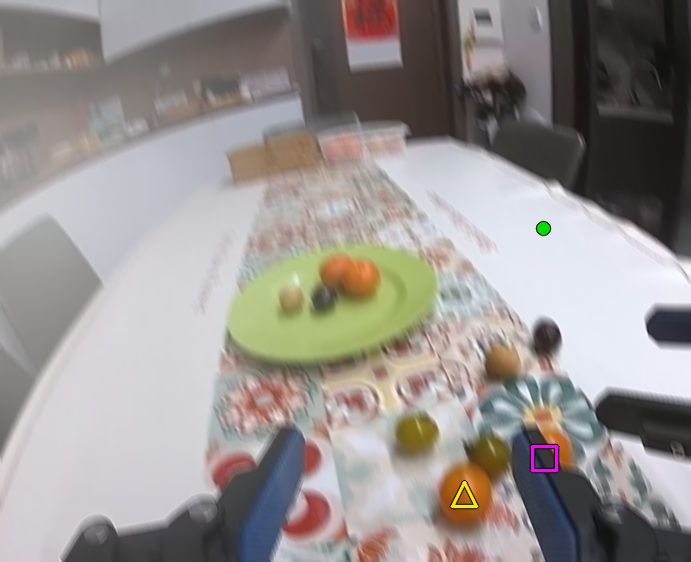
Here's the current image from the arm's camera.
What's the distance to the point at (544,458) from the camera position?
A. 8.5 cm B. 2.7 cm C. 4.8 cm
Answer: A. 8.5 cm
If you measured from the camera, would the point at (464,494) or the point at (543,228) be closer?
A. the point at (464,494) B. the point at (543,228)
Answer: A. the point at (464,494)
